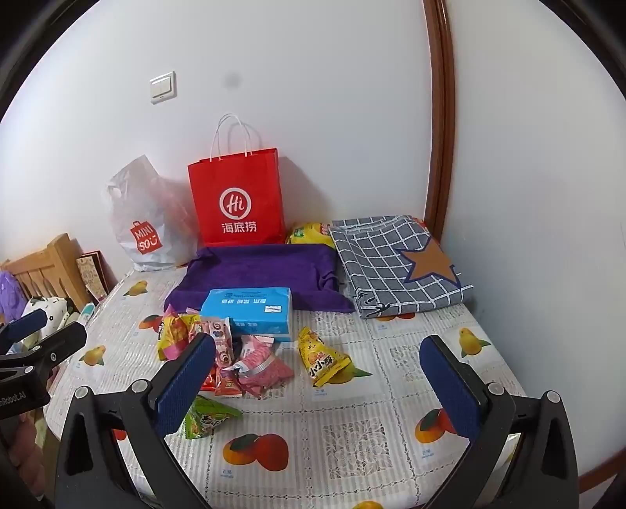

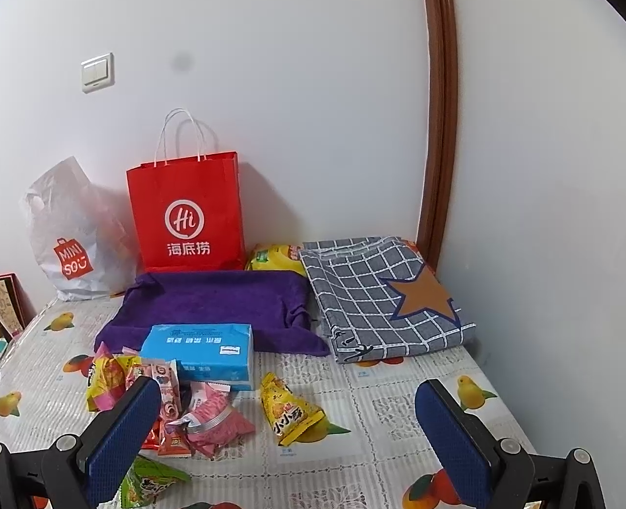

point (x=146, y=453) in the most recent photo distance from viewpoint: 24.8 cm
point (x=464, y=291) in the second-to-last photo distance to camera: 43.7 cm
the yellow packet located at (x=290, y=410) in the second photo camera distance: 30.4 cm
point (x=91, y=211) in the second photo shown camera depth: 48.9 cm
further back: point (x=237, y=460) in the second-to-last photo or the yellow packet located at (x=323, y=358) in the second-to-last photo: The yellow packet located at (x=323, y=358) in the second-to-last photo
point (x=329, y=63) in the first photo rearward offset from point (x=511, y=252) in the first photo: 6.5 cm
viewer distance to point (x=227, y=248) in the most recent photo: 59.8 cm
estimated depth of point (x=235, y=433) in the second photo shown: 28.1 cm
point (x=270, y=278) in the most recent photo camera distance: 61.2 cm
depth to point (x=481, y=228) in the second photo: 58.0 cm
